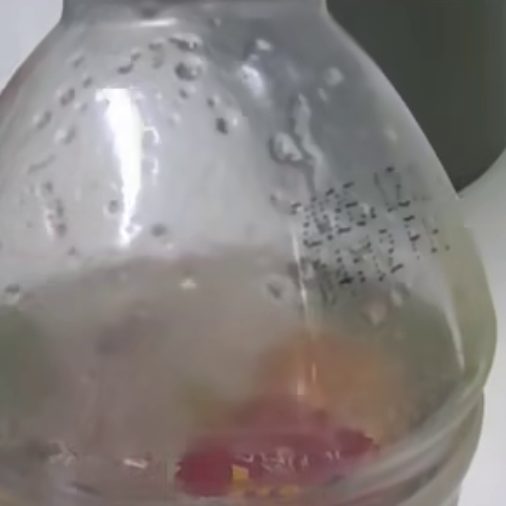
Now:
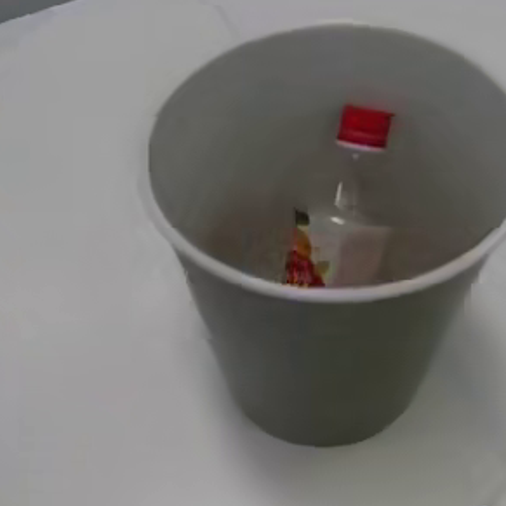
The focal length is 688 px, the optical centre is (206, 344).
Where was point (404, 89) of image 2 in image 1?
out of view
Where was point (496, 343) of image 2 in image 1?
out of view
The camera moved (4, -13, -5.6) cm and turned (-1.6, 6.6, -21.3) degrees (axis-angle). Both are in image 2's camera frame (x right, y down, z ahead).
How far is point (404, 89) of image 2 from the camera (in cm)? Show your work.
In image 1: out of view, so can't triangulate
Estimated depth ≈ 42.0 cm
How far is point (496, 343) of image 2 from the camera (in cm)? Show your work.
In image 1: out of view, so can't triangulate
Estimated depth ≈ 53.9 cm
